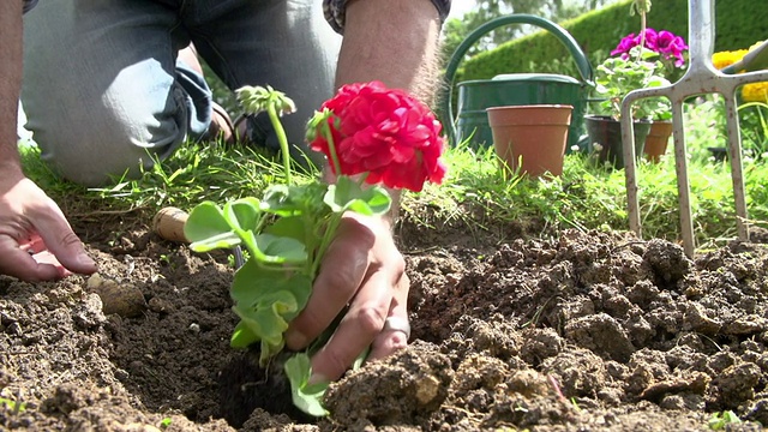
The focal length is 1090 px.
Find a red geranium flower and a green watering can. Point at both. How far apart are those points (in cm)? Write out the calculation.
Red geranium flower: pixel (383, 137), depth ≈ 95.6 cm
Green watering can: pixel (515, 87), depth ≈ 181.3 cm
Gap in the image plane ≈ 26.3 cm
Depth gap = 181.3 - 95.6 = 85.7 cm
Straight-line distance = sqrt(gap in the image plane^2 + depth gap^2) = sqrt(26.3^2 + 85.7^2) = 89.6 cm
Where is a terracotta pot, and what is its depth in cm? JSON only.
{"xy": [531, 137], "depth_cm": 153.1}
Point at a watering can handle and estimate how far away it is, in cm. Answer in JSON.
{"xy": [504, 22], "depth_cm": 183.9}
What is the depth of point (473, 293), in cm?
112.5
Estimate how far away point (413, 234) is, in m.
1.394
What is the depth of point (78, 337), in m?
1.041
